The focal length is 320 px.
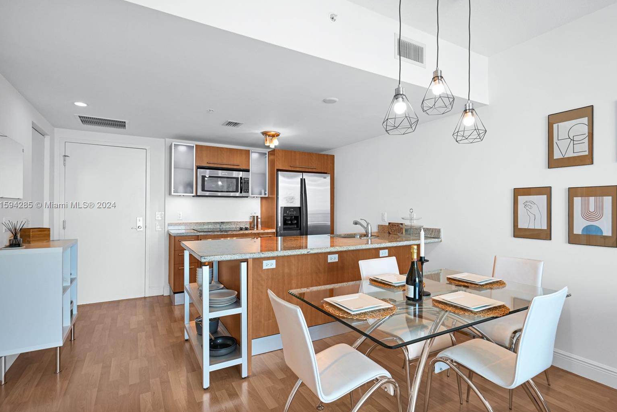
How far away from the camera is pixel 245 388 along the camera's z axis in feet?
7.48

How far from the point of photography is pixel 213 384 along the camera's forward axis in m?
2.34

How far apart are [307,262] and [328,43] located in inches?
70.4

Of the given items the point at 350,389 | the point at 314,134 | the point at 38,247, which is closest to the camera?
the point at 350,389

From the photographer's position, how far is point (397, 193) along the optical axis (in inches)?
167

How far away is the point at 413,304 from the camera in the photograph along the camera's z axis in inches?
70.2

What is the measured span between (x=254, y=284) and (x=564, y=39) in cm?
320

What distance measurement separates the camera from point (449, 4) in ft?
7.53

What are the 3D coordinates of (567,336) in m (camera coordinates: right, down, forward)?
(2.08, 1.05, 2.60)

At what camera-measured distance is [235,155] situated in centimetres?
503

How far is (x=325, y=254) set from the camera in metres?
3.06

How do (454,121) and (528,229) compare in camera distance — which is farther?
(454,121)

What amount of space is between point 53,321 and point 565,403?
3.67m

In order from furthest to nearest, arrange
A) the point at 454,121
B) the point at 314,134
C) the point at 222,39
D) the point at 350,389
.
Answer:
the point at 314,134
the point at 454,121
the point at 222,39
the point at 350,389

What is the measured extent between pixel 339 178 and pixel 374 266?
3.08 meters

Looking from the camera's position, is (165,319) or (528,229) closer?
(528,229)

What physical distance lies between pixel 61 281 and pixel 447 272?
301cm

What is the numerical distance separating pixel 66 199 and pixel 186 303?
8.23ft

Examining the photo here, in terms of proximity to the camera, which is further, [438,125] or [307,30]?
[438,125]

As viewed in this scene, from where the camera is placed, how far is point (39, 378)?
2.42 meters

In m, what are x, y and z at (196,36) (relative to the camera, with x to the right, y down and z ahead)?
(-0.66, -1.00, 1.91)

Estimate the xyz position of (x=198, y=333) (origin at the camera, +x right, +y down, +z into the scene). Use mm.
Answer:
(-904, 1054, 2674)

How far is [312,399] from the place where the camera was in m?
2.15
